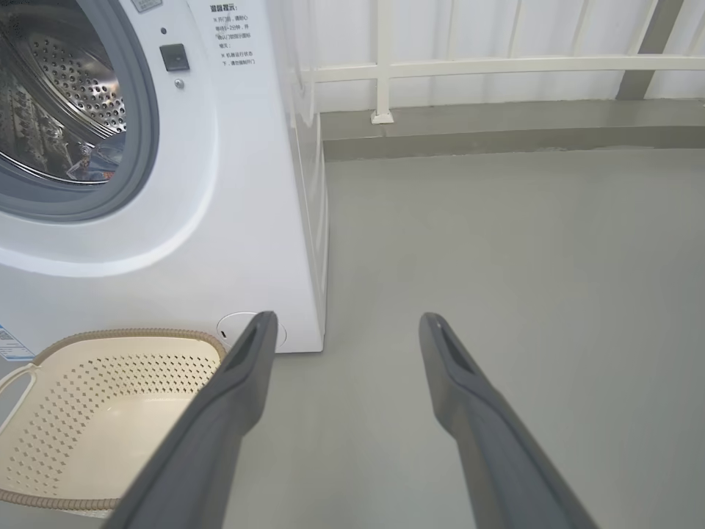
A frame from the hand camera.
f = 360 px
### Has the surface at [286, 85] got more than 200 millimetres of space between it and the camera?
Yes.

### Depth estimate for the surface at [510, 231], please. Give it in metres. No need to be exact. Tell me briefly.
The range from the camera to the surface at [510, 231] is 0.78 metres.

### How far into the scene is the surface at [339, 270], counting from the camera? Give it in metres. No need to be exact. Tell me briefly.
The surface at [339, 270] lies at roughly 0.72 metres from the camera.

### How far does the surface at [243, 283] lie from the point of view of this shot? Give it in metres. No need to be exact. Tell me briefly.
In this image, the depth of the surface at [243, 283] is roughly 0.47 metres.

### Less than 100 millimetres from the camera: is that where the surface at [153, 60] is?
No.

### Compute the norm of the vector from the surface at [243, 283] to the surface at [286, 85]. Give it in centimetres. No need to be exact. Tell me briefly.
The distance separating the surface at [243, 283] and the surface at [286, 85] is roughly 25 centimetres.

